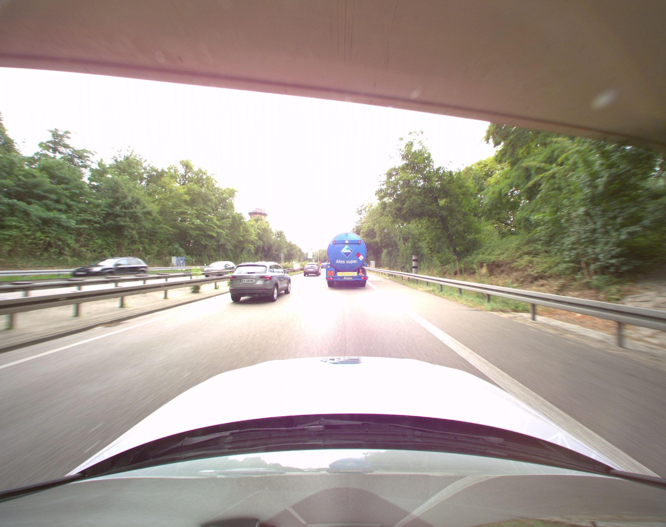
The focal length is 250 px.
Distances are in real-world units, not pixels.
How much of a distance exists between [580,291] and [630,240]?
289 cm

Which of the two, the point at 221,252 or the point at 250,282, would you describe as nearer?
the point at 250,282

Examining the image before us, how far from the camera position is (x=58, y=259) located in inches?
869

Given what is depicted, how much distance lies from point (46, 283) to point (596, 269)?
17.8 metres

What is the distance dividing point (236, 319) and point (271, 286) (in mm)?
2724

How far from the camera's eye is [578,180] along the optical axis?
8818mm

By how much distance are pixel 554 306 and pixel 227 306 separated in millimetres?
9598

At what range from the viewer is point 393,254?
122ft

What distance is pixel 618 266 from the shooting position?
8.10m

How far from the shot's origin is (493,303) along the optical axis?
8199 millimetres

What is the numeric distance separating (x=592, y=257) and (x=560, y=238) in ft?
4.72

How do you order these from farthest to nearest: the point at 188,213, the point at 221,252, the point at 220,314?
the point at 221,252, the point at 188,213, the point at 220,314

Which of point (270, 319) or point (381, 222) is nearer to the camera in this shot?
point (270, 319)

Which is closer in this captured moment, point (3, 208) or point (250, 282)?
point (250, 282)

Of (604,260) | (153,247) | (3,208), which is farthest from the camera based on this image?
(153,247)

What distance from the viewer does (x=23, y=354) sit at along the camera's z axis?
4353 millimetres

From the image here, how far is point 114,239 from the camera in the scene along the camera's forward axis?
26116 mm

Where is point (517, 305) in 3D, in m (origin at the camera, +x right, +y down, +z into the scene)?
(5.83, 1.40, 8.10)

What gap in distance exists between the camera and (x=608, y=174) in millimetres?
7847

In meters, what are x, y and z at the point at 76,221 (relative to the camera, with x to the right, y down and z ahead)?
(-24.70, -3.75, 23.60)

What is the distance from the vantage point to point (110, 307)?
7948mm

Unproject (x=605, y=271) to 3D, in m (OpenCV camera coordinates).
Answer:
(9.34, 0.33, 8.69)

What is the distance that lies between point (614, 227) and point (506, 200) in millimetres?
7957
